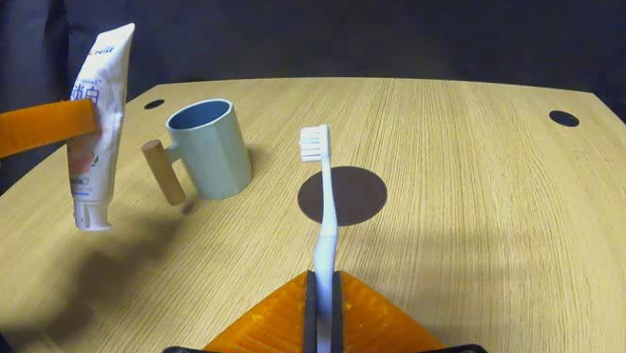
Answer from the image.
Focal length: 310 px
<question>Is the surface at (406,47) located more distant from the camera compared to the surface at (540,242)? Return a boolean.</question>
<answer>true</answer>
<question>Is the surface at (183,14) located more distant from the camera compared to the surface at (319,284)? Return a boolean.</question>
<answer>true</answer>
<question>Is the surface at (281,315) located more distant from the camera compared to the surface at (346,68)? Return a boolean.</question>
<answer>false</answer>
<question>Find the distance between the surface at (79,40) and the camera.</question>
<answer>about 24.1 in</answer>
